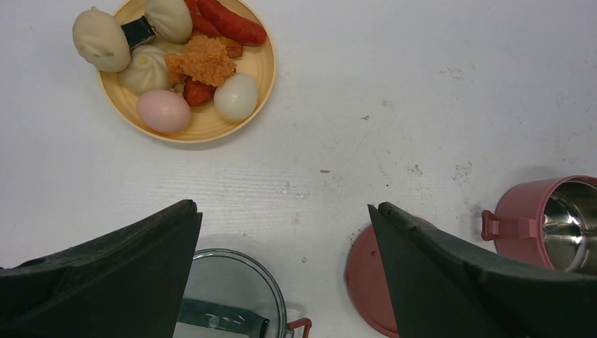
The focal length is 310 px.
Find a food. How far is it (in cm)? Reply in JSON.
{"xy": [162, 108], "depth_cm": 32.0}
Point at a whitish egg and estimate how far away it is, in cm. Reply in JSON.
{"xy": [237, 93], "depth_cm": 33.0}
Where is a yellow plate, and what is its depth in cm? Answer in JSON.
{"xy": [208, 128], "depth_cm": 35.9}
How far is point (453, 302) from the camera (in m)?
0.075
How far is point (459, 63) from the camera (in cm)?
44.1
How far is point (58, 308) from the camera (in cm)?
6.2
